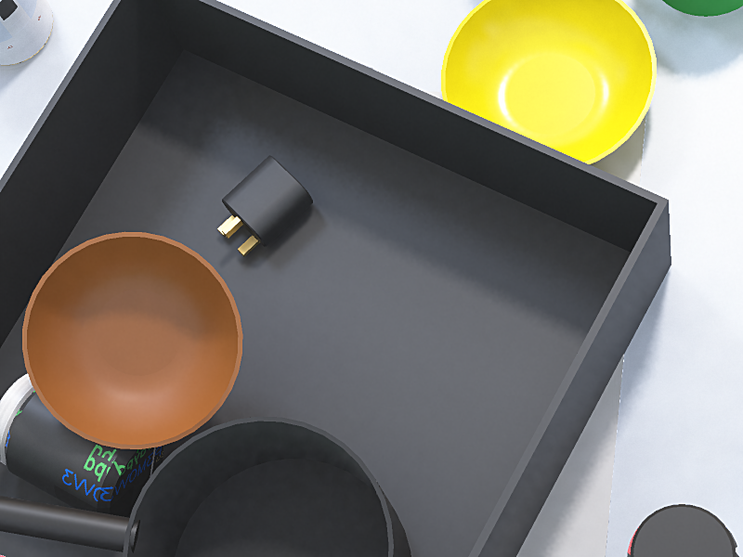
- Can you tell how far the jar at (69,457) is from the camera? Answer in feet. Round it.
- about 4 ft
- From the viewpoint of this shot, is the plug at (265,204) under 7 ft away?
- yes
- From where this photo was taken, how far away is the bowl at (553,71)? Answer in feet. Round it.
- about 4 ft
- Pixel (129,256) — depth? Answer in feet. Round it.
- about 4 ft
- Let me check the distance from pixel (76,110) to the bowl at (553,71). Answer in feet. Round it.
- about 1 ft
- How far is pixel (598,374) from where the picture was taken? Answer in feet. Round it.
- about 4 ft
